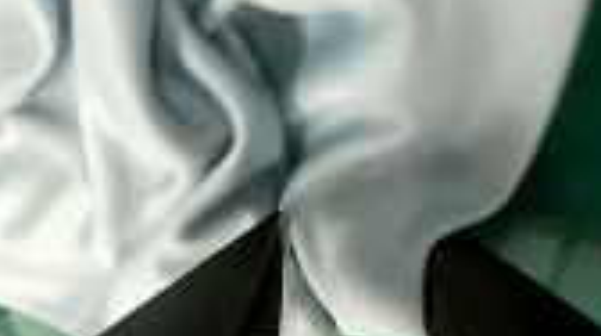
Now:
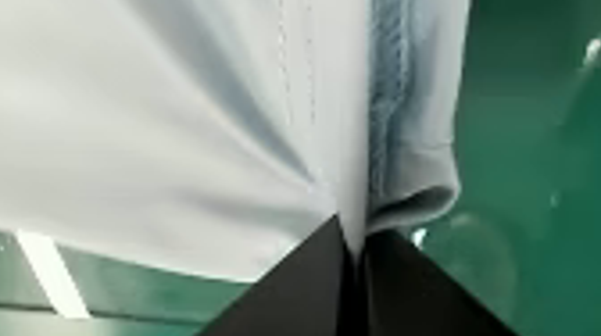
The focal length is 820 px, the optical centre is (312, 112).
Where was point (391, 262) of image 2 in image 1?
on the gripper
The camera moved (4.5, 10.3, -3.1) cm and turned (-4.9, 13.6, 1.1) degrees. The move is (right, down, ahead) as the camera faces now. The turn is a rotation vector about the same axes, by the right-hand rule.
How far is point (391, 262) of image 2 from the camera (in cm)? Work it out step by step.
Same point in image 1: it moves with the camera, so can't triangulate
Estimated depth: about 13.7 cm
